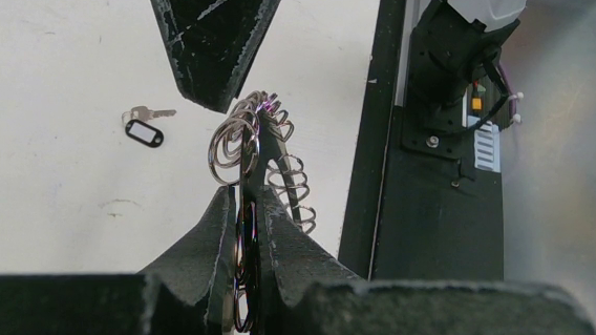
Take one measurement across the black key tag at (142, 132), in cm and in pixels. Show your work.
Real size ≈ 4.8 cm
Opposite edges: (126, 124), (162, 142)
Size in the image = sqrt((162 - 126)^2 + (142 - 124)^2) = 40 px
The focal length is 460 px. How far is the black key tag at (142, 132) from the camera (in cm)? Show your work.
Depth = focal length * real size / size in the image = 460 * 4.8 / 40 = 55.2 cm
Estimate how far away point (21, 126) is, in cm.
52.0
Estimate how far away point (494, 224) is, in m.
0.48
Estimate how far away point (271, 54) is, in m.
0.59
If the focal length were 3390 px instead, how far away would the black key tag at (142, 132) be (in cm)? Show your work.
Depth = focal length * real size / size in the image = 3390 * 4.8 / 40 = 406.8 cm
